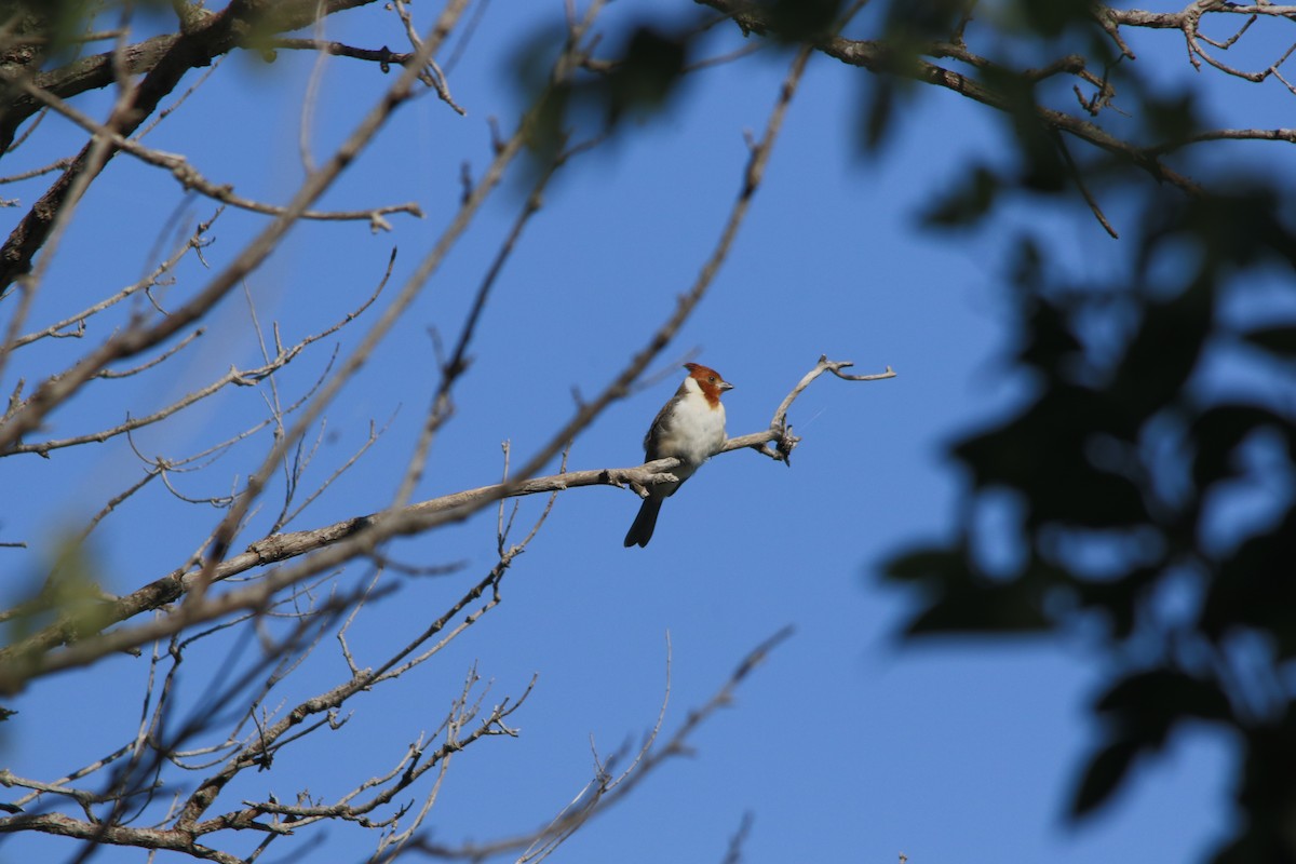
- So which is further, the spot at pixel (1260, 234) or the red-crested cardinal @ (682, 441)?
- the red-crested cardinal @ (682, 441)
- Does the spot at pixel (1250, 599) lie beyond 13 inches of the camera? Write 1 for yes and 0 for no.
- 1
- How far away from the viewer does the spot at pixel (1183, 402) sit?
- 22 inches
- What's the depth of the spot at pixel (1209, 251) in this frame?
- 22 inches
- How far is the spot at pixel (1209, 251) away from the red-crested cardinal @ (682, 441)?
- 46 inches
